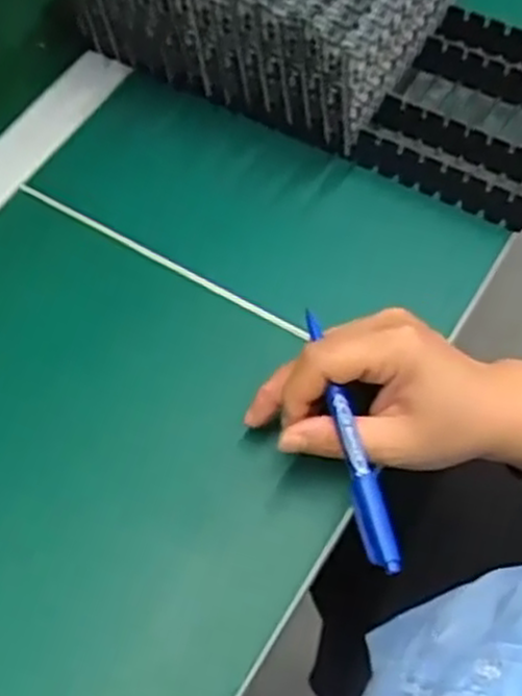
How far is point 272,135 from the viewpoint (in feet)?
1.836

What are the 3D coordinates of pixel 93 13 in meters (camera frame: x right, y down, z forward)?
(-0.114, -0.226, 0.554)

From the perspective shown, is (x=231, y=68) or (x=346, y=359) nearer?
(x=346, y=359)

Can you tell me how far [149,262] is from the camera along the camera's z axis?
1.692 feet

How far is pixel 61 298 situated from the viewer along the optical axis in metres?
0.541

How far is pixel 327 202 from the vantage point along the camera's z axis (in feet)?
1.788

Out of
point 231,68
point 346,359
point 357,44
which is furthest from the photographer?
point 231,68

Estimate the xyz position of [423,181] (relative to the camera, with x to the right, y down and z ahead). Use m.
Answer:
(0.106, -0.108, 0.525)

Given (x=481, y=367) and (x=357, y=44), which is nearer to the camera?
(x=481, y=367)

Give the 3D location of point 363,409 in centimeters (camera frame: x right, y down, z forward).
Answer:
(5.2, 3.2, 40.8)

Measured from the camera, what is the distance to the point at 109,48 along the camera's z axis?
0.585 m

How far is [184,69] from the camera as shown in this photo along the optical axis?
0.550 metres

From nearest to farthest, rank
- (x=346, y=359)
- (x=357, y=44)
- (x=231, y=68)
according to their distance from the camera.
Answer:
(x=346, y=359)
(x=357, y=44)
(x=231, y=68)

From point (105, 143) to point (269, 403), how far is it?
220 millimetres

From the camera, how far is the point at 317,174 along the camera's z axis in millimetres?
545

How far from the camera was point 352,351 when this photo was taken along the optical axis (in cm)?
38.8

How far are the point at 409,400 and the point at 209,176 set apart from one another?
9.08 inches

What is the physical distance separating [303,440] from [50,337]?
0.735ft

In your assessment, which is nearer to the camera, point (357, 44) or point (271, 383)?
point (271, 383)

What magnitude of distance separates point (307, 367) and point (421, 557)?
371mm

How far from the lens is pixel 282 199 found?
54.8 centimetres

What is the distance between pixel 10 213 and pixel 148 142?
0.106 meters

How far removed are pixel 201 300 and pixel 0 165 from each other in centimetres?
17.0
